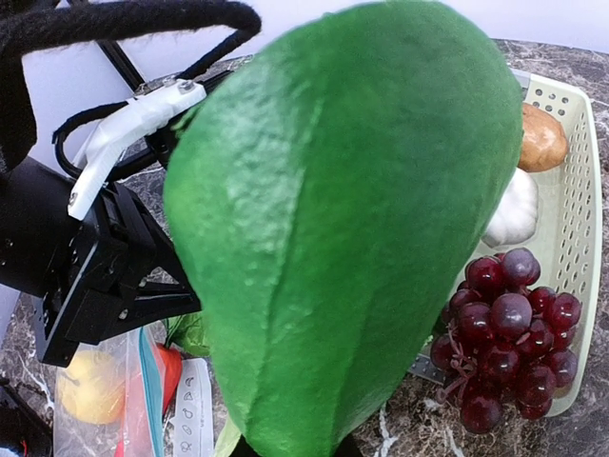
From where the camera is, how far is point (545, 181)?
26.4 centimetres

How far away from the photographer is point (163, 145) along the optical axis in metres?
0.126

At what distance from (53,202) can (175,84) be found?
0.234 feet

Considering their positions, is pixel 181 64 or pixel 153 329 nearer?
pixel 153 329

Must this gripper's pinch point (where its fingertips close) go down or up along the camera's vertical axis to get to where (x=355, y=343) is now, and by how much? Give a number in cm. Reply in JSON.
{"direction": "up", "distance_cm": 3.1}

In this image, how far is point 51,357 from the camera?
94mm

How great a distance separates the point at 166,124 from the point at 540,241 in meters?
0.304

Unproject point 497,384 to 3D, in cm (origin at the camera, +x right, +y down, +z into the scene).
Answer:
(9.2, 7.1, 11.8)

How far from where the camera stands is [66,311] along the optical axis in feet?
0.303

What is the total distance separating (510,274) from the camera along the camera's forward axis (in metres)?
0.148

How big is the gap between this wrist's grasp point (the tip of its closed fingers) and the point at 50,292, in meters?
0.104

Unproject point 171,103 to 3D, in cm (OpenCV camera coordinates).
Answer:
(-4.9, -5.0, 11.7)

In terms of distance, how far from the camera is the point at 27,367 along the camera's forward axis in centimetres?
34.6

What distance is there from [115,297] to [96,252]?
0.079 feet

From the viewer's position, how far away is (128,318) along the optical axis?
5.84 inches

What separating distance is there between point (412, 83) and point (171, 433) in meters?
0.316

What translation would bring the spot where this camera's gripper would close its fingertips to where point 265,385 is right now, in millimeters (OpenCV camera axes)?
(-6, -22, -35)

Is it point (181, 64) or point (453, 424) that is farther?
point (181, 64)

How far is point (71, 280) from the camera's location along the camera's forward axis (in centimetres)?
10.1

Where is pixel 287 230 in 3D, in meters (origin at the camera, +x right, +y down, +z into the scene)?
(-0.001, 0.000, 0.050)

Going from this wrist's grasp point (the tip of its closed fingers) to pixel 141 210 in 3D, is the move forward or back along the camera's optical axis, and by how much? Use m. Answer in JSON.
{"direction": "forward", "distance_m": 0.055}

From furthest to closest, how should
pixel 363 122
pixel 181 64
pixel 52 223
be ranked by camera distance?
pixel 181 64 > pixel 52 223 > pixel 363 122

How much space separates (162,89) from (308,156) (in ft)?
0.359

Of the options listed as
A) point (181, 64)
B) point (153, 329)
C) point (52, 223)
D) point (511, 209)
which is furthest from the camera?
point (181, 64)

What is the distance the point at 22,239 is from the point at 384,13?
131 mm

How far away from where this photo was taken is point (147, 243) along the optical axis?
0.114 m

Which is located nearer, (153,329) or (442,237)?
(442,237)
